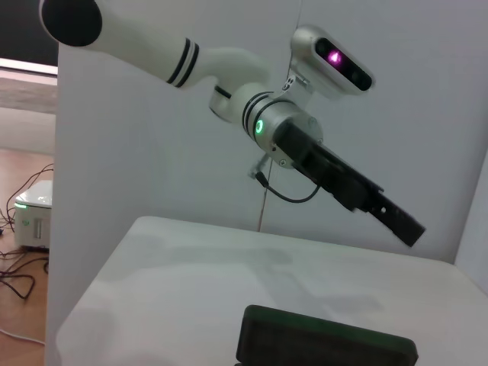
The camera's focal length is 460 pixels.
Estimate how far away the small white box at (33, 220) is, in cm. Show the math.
Physical size ≈ 31.3 cm
Edges: (33, 185), (33, 246)
Size in pixels = 246 − 185 = 61 px
Distance = focal length × physical size / size in pixels = 460 × 31.3 / 61 = 236.0 cm
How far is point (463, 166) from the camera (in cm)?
84.3
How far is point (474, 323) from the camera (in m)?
0.660
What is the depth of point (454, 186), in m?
0.853
